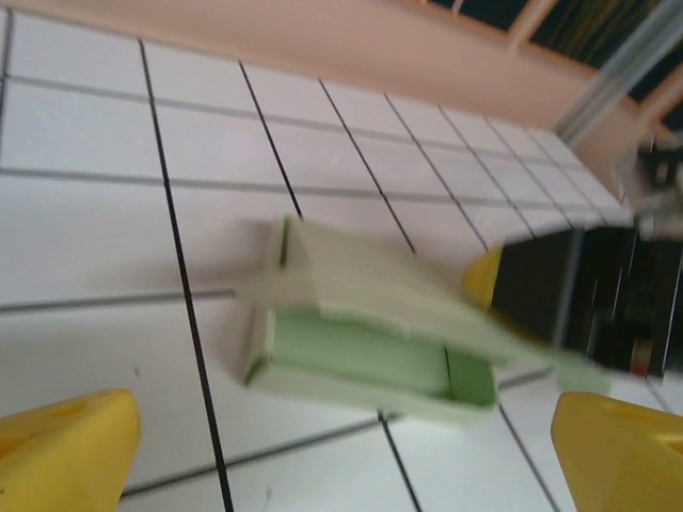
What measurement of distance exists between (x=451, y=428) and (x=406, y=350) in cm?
5.9

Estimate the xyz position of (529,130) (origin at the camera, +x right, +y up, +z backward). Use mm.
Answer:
(328, 220, -723)

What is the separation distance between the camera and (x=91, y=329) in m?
0.22

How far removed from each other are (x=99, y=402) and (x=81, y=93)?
33.2 cm

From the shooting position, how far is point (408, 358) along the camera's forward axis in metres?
0.30

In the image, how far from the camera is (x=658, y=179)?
0.22 meters

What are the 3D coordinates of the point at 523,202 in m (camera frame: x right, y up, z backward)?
(0.234, 0.072, -0.535)

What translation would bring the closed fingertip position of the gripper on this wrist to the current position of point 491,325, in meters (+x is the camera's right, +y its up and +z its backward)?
(0.071, 0.002, -0.107)

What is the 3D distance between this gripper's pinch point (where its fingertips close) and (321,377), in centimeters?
13.5

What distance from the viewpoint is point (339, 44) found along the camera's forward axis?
0.52 metres

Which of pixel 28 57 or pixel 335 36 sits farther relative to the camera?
pixel 335 36

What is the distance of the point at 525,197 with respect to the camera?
0.55 meters

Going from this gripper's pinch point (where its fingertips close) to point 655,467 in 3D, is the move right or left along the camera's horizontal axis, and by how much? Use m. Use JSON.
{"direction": "right", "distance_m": 0.048}

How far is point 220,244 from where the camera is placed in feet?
0.96

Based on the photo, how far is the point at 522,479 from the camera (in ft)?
0.89

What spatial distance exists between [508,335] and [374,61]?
1.524ft

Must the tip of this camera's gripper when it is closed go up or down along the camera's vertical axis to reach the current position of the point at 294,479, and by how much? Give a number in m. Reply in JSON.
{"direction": "down", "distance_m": 0.079}

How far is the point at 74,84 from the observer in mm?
332

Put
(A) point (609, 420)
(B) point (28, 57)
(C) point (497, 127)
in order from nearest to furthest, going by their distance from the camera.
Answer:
(A) point (609, 420) < (B) point (28, 57) < (C) point (497, 127)

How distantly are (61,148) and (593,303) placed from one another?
0.34 metres

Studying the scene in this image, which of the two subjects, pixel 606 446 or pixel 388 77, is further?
pixel 388 77

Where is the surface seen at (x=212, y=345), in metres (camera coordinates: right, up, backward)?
(-0.073, -0.050, -0.244)

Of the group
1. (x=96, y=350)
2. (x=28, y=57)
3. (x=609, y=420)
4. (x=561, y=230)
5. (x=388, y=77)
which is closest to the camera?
(x=609, y=420)

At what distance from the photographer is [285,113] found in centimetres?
43.4

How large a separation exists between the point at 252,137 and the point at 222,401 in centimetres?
24.7

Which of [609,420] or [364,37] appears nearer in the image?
[609,420]

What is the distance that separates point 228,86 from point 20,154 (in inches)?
8.15
